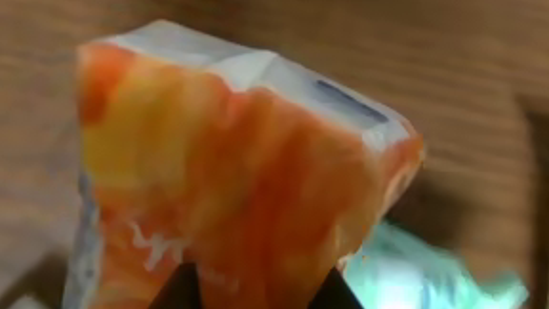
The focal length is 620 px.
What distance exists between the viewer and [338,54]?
20.4cm

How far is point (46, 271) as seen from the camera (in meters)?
0.19

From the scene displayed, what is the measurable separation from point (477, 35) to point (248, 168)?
0.507 ft

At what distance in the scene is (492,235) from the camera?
0.710ft

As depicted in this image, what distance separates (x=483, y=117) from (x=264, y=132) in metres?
0.15

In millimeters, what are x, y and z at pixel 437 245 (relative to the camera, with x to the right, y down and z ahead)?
(54, 29, 213)

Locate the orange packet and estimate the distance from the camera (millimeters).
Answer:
[231, 176], 83 millimeters

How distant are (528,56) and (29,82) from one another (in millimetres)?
167

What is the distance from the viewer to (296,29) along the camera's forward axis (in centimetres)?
20.1

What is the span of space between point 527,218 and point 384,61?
73mm

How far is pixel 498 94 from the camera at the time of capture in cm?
21.4

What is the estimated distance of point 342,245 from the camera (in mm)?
81

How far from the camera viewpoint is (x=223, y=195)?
0.08m

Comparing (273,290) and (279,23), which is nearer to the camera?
(273,290)

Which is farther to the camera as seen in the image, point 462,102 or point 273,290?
point 462,102

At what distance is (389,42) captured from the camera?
0.678 ft

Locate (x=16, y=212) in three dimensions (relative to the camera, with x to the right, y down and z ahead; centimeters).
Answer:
(-8.0, 1.8, 19.1)
